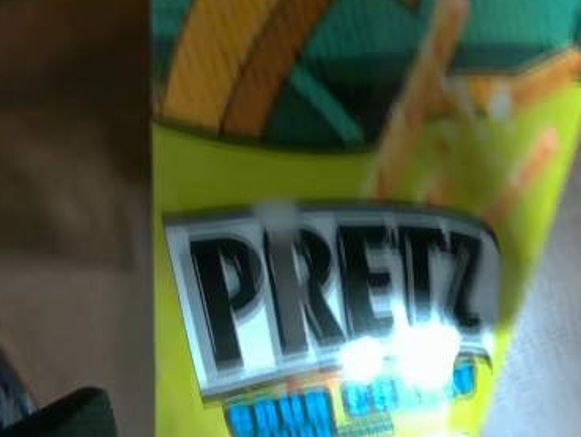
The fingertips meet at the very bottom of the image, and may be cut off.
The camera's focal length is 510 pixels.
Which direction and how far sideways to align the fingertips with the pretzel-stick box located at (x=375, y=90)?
0.2 inches right, approximately.
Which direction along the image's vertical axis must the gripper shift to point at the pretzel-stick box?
The gripper should go up.
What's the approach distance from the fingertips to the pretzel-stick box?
Around 0.7 inches to go.
